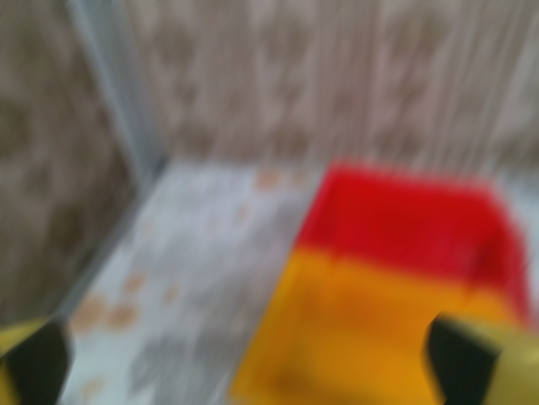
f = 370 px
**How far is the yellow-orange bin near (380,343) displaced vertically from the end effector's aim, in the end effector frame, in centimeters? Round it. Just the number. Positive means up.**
-17

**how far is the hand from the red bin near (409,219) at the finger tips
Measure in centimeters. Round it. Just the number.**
32

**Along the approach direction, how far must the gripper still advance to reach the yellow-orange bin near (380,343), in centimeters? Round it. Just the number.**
15

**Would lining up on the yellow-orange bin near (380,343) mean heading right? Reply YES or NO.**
YES

